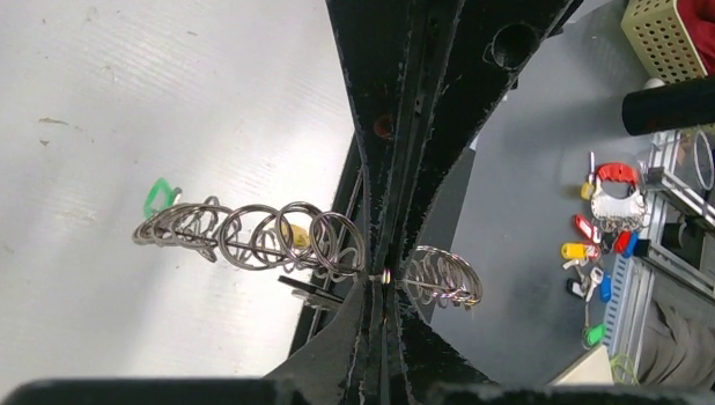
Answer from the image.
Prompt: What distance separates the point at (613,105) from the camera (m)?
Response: From the viewpoint of this photo, the point at (613,105) is 0.752m away.

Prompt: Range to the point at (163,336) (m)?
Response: The distance from the camera to the point at (163,336) is 0.404m.

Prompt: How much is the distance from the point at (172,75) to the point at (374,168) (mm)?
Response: From the point at (172,75) to the point at (374,168) it is 345mm.

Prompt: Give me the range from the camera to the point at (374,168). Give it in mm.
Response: Relative to the camera, the point at (374,168) sits at a depth of 122mm.

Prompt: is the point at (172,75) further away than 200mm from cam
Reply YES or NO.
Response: YES.

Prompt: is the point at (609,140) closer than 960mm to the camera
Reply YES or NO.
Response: YES.

